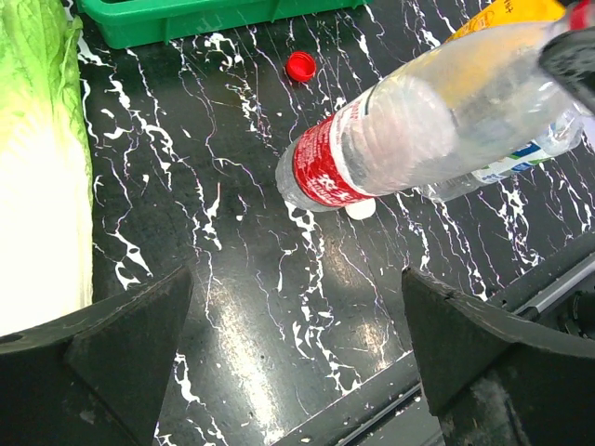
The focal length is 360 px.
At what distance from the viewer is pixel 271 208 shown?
0.362 meters

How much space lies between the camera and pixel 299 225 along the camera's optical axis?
36.9 centimetres

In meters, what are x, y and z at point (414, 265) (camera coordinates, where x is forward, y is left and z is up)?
(0.413, -0.131, -0.044)

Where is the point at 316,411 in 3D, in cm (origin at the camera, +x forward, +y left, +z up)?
(33.2, -1.6, -17.1)

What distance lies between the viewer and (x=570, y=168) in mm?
576

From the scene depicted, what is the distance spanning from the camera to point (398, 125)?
17.1cm

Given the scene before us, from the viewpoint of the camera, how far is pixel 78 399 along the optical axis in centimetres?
7.5

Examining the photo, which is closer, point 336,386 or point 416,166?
point 416,166

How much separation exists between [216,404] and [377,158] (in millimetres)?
243

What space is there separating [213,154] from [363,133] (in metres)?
0.201

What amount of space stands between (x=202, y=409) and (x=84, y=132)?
236mm

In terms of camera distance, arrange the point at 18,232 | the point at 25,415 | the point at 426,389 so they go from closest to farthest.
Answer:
the point at 25,415 < the point at 426,389 < the point at 18,232

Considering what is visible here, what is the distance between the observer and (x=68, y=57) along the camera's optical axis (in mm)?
263

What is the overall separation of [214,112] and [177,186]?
0.087 metres

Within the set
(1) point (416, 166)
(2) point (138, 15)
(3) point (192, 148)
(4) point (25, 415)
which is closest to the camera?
(4) point (25, 415)

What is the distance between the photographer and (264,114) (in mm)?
383

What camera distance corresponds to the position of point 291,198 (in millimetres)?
293

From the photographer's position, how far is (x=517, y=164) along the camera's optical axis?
0.332 m

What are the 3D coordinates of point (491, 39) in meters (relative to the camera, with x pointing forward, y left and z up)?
(0.138, -0.074, 0.072)

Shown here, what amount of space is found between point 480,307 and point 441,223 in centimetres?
36.6

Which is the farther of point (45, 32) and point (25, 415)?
point (45, 32)

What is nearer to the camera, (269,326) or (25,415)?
(25,415)

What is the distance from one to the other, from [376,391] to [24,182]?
0.346 metres
